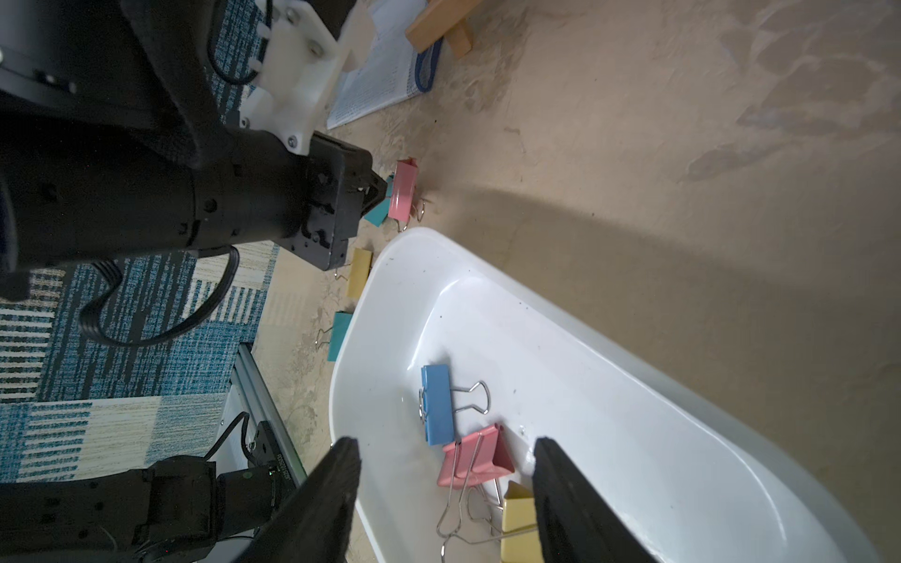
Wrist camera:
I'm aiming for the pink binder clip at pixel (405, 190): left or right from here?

Left.

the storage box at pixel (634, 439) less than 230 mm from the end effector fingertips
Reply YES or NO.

YES.

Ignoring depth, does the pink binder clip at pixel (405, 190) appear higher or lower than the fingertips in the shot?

Higher.

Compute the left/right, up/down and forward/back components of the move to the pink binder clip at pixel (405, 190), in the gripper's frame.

Left 39 mm, then up 24 mm, then forward 235 mm.

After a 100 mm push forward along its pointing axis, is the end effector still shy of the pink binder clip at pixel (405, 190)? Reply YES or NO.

YES.

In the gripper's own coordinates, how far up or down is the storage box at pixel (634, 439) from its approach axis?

Down 50 mm.

